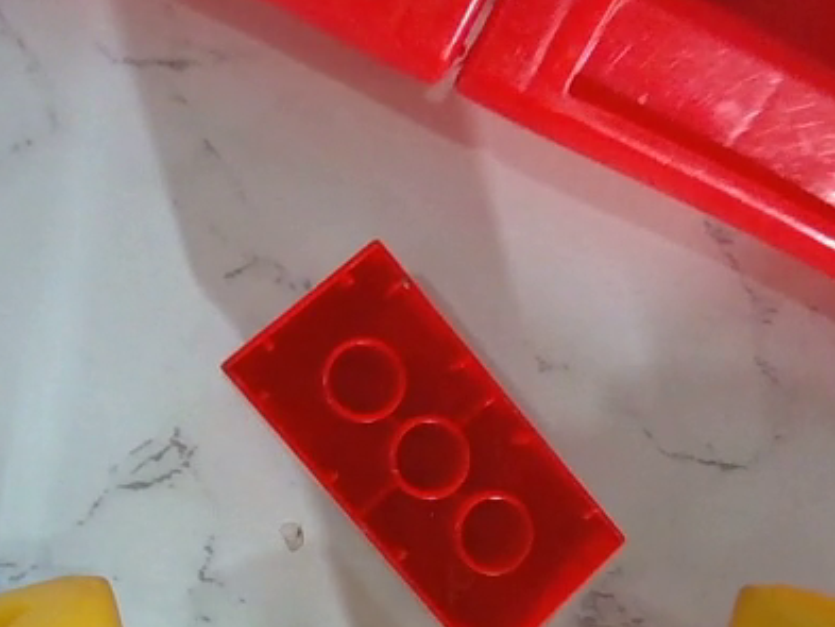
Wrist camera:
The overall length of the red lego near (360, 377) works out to 6.3 centimeters.
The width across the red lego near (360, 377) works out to 3.1 centimeters.
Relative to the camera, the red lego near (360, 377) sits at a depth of 13.1 centimeters.
